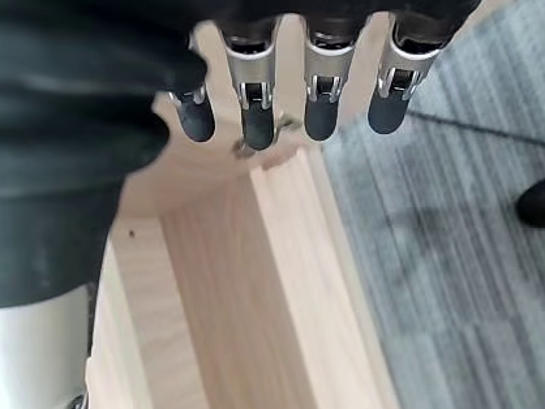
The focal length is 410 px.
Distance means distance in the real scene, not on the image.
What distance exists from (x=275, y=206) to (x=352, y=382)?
0.29 m

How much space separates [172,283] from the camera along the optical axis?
0.71 metres

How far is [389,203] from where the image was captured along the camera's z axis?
2.123 ft

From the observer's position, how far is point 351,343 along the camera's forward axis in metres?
0.60

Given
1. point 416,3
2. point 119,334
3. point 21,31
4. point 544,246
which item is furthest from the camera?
point 544,246

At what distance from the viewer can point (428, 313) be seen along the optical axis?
24.30 inches

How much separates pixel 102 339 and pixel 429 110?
54.2cm

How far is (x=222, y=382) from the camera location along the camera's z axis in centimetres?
67.0

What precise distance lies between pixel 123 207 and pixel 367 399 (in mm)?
467

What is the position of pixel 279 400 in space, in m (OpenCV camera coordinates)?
(0.013, 0.311, 0.633)

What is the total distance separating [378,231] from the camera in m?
0.65

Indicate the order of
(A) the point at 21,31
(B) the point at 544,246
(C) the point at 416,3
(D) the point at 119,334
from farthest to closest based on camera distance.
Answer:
(B) the point at 544,246 → (D) the point at 119,334 → (C) the point at 416,3 → (A) the point at 21,31

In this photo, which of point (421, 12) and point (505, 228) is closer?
point (421, 12)

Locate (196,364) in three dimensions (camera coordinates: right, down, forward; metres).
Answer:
(-0.131, 0.279, 0.690)

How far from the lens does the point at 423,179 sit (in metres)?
0.63

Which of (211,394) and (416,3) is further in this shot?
(211,394)

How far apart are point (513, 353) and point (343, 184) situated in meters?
0.33

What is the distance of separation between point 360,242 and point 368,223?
34mm

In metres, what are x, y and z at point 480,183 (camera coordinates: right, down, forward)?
(0.288, -0.028, 0.594)

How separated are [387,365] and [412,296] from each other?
116 mm

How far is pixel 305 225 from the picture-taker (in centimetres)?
63.1

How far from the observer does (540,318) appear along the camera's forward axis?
0.56 meters

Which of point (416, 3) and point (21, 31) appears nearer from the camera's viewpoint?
point (21, 31)
